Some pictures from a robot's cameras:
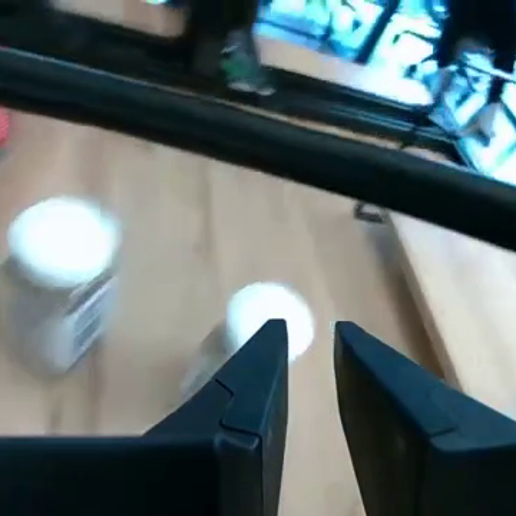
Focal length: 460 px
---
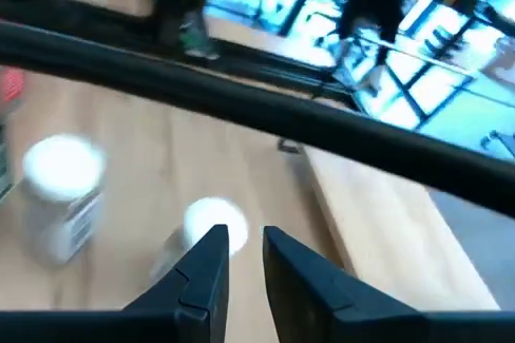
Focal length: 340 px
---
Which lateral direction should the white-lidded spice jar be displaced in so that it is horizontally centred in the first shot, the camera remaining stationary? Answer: right
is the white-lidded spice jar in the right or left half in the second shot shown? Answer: left
